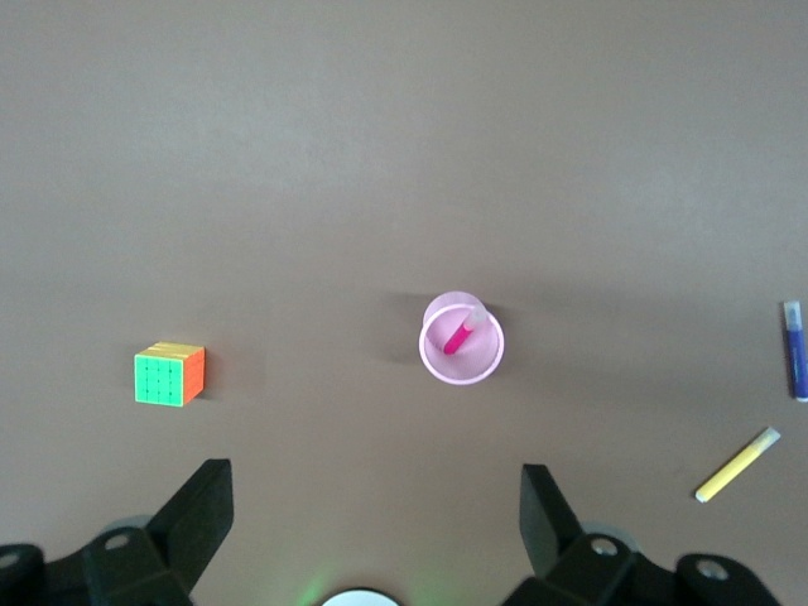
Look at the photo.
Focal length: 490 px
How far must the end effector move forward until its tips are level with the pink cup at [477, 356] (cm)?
Approx. 41.8 cm.
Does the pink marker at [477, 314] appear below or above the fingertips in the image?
The pink marker at [477, 314] appears above the fingertips in the image.
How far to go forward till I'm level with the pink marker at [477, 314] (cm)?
Around 36.2 cm forward.
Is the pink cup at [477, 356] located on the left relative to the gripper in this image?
No
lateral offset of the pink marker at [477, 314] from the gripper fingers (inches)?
3.3 in to the right.
